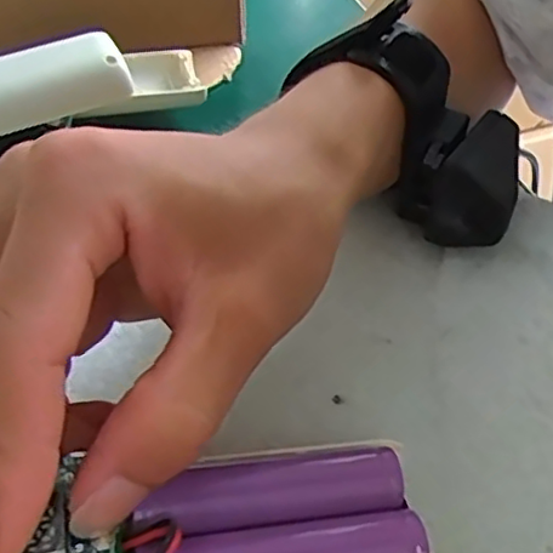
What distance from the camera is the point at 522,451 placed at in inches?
7.65

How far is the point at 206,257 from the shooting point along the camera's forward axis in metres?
0.160

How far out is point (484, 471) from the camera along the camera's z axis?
19.4 centimetres

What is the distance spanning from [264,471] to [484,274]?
0.117 metres

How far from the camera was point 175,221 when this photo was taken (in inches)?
6.11

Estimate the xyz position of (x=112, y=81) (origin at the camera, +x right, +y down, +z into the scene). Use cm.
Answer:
(-5.8, -7.1, 26.1)

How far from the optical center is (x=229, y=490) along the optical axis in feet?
0.567

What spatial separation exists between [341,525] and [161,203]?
0.282 feet

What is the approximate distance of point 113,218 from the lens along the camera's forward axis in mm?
148

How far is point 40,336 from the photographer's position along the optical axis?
0.458 ft

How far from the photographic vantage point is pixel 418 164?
10.13 inches

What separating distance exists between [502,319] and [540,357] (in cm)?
2.1

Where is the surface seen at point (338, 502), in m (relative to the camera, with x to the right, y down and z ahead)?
(0.016, 0.055, 0.174)

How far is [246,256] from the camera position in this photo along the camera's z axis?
0.163 metres

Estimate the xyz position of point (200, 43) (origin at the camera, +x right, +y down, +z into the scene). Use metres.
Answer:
(-0.041, -0.132, 0.403)
